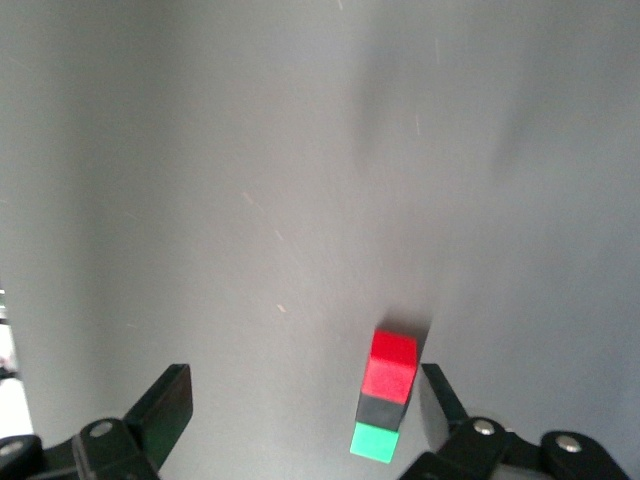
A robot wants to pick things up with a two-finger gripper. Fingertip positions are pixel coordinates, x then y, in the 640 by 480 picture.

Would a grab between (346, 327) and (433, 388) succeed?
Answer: Yes

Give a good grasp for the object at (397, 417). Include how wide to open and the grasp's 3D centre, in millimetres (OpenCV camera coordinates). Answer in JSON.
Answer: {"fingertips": [[348, 378], [416, 393]], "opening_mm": 56, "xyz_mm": [48, 118, 315]}

